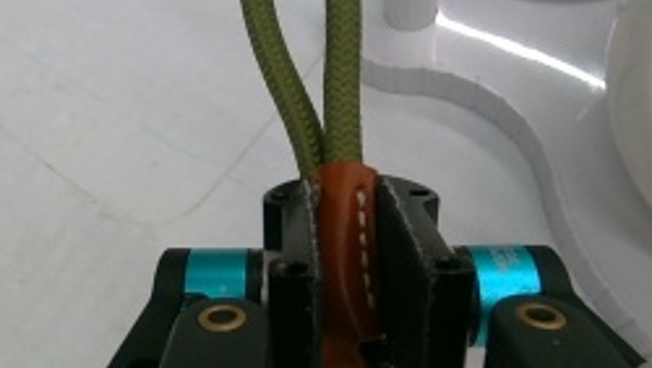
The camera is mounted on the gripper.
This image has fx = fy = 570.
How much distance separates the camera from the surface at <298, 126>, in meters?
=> roughly 0.120 metres
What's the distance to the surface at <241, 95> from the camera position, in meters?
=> roughly 0.236 metres
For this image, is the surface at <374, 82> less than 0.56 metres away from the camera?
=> yep
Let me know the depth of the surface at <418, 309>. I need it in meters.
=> roughly 0.082 metres
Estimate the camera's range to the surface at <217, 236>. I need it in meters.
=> roughly 0.210 metres
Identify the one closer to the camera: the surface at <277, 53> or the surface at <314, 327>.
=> the surface at <314, 327>
